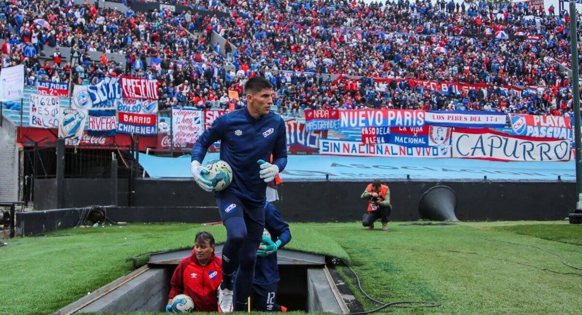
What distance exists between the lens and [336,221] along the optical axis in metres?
21.8

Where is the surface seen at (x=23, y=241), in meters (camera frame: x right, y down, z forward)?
(-5.84, 1.83, 13.82)

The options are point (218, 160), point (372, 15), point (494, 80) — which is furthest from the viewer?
point (372, 15)

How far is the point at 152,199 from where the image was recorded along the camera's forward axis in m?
21.1

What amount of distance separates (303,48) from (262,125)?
106 feet

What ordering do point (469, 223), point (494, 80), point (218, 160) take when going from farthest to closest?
point (494, 80), point (469, 223), point (218, 160)

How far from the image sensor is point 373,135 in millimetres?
24734

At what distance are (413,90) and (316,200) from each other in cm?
1519

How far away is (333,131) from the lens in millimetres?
24359

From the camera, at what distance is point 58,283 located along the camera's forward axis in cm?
709

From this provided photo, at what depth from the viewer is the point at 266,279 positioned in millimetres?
6555

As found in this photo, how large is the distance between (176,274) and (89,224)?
487 inches

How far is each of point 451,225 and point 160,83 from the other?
1551 centimetres

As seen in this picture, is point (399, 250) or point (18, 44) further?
point (18, 44)

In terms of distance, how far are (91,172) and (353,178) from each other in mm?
9239

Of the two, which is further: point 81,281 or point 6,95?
point 6,95

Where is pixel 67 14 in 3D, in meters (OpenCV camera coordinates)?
(-10.88, -6.96, 30.86)

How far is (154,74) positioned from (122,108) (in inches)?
212

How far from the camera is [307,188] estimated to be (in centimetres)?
2170

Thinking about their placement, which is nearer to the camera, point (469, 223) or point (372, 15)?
point (469, 223)

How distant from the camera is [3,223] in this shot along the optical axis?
1498cm

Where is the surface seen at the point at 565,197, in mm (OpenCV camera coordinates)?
(9932, 1467, 22938)

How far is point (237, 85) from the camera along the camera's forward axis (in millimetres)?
29734
